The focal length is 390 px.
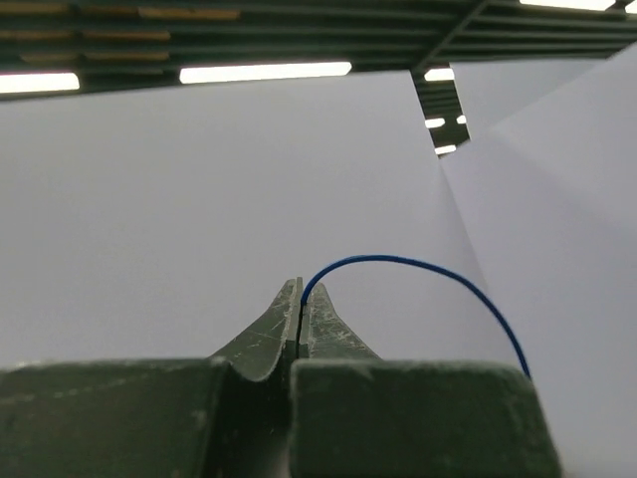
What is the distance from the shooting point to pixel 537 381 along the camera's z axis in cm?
103.7

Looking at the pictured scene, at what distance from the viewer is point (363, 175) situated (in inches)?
39.36

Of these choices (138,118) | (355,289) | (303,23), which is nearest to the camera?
(138,118)

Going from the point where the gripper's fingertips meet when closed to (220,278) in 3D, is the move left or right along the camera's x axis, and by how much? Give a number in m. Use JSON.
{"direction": "left", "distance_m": 0.199}

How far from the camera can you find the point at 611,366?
0.86 meters

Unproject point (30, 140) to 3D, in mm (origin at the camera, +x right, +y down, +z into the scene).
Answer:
(-531, -189, 702)

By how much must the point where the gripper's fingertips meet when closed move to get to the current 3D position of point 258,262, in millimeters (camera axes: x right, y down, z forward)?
(-129, 22, 682)

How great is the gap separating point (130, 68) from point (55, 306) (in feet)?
6.76

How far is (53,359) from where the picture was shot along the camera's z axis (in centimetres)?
63.7

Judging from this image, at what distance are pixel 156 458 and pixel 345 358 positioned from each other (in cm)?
5.1

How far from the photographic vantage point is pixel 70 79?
215.2cm

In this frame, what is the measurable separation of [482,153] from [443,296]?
1.279 feet

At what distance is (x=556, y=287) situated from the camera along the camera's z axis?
3.026 ft

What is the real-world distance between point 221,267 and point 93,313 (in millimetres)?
241

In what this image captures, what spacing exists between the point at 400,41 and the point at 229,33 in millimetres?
1217

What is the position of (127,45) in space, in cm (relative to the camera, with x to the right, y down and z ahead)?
(-108.6, -111.7, 216.2)

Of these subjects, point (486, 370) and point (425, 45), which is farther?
point (425, 45)

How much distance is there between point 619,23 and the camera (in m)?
3.75

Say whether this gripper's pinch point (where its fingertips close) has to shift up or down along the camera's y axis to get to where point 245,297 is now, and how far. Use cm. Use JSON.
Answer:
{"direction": "down", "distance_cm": 9.2}

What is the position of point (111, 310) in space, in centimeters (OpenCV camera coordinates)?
(-37.5, 11.7, 69.2)

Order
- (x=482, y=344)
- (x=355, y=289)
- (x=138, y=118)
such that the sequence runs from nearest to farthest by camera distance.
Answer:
(x=138, y=118) → (x=355, y=289) → (x=482, y=344)

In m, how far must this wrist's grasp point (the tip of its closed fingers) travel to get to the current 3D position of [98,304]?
0.67

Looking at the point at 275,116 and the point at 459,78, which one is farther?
the point at 459,78

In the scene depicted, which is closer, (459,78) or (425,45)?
(459,78)

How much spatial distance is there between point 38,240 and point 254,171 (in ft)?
1.41

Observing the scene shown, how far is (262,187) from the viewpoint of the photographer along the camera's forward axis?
874mm

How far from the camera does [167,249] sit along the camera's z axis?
2.492 ft
